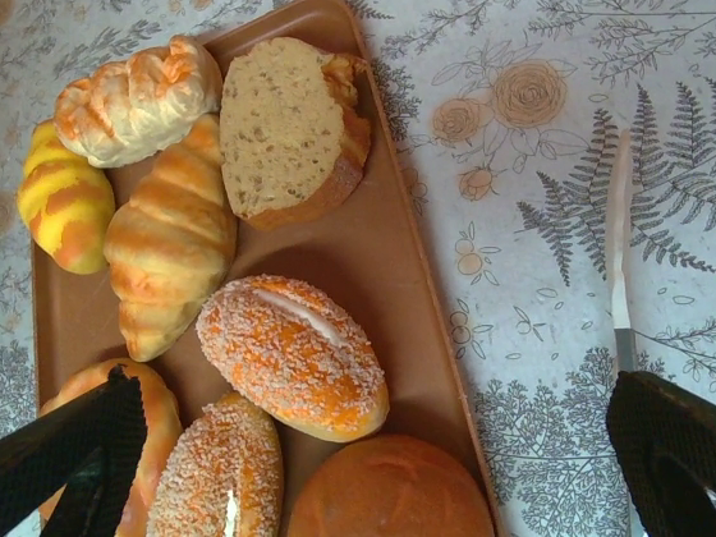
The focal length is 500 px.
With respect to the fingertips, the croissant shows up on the left side of the frame.
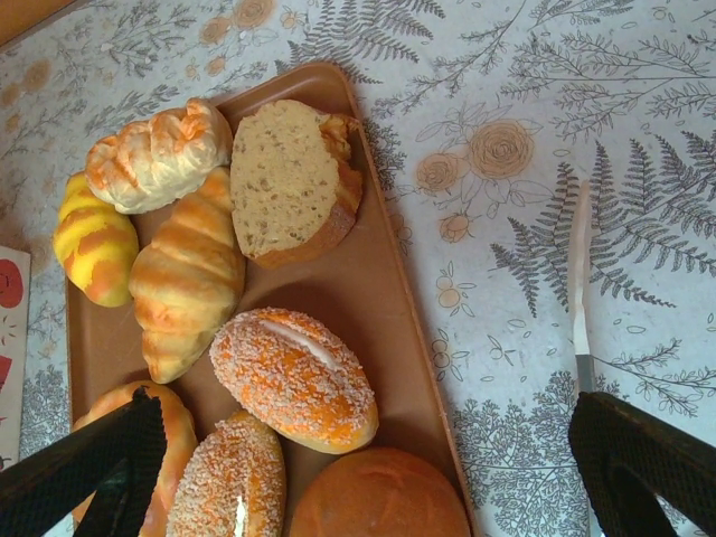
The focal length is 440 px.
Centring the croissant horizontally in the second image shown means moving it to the right.
